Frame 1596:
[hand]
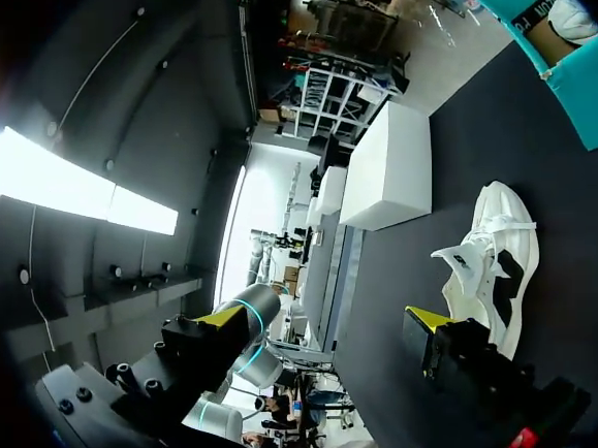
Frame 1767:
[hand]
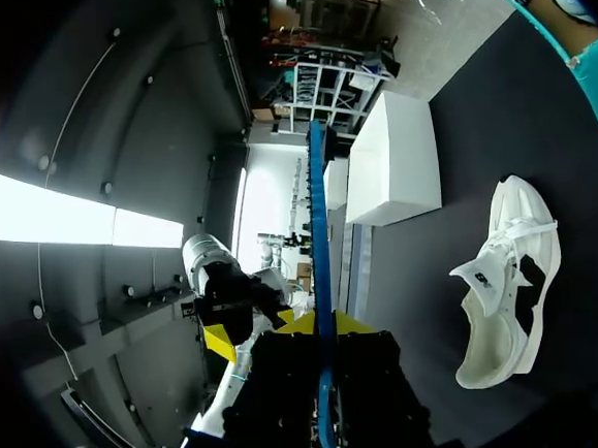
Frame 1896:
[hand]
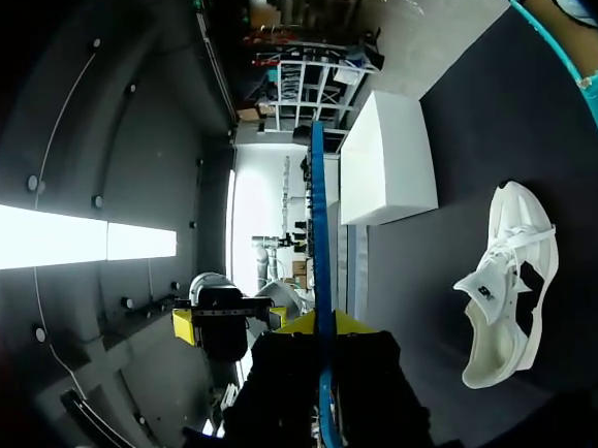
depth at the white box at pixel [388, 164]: 0.41 m
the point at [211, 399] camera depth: 3.63 m
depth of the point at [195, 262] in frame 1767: 0.32 m
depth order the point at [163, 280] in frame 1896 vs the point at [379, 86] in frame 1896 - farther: the point at [163, 280] in frame 1896
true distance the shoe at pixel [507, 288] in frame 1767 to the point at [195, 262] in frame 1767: 0.43 m
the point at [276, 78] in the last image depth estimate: 2.83 m
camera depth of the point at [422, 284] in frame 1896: 0.47 m
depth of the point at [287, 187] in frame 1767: 4.72 m
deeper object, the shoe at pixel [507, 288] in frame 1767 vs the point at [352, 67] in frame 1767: the point at [352, 67] in frame 1767
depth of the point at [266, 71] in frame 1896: 2.64 m
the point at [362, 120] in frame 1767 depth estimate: 3.72 m
